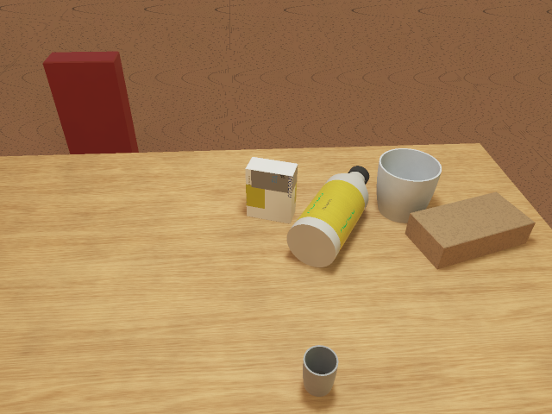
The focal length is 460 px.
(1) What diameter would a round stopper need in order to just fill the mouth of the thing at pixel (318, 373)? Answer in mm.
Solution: 28
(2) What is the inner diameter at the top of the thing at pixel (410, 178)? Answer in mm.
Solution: 75
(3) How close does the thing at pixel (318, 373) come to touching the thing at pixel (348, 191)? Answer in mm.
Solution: 128
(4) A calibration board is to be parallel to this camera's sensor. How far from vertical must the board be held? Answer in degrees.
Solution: 38
